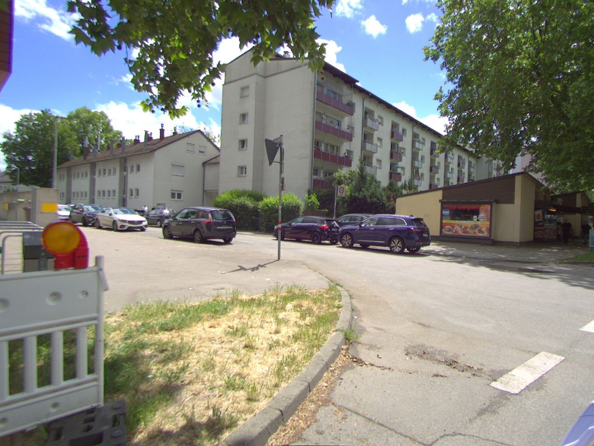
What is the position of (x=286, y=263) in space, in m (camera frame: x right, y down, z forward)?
(-0.30, 1.13, 10.70)

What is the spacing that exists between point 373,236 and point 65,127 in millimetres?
65120

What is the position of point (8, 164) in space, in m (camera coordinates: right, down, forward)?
(-46.95, -9.23, 61.48)

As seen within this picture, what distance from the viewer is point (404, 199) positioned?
2627cm

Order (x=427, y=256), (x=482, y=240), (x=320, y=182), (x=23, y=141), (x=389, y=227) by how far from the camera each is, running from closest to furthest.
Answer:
(x=427, y=256), (x=389, y=227), (x=482, y=240), (x=320, y=182), (x=23, y=141)

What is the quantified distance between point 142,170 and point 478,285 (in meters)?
40.8

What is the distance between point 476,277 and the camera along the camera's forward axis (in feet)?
31.8

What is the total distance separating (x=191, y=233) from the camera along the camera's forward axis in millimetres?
18064

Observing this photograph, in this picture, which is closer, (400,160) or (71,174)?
(400,160)

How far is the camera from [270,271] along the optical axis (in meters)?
9.12

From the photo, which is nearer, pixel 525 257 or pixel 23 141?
pixel 525 257

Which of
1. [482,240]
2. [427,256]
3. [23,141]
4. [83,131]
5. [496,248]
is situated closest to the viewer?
[427,256]

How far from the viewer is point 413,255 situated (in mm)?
15198

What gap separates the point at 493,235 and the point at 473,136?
957cm

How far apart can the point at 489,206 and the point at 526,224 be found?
2526 millimetres

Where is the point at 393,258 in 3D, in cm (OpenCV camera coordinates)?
(349, 124, 1321)

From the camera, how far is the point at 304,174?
35.3 metres

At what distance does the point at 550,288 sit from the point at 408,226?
7.79 metres

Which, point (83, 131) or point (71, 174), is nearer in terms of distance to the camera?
point (71, 174)

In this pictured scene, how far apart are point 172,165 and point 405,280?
3814 cm

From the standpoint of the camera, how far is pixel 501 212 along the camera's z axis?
72.5 feet

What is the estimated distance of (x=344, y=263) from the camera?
11526mm

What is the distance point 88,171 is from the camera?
5256 centimetres
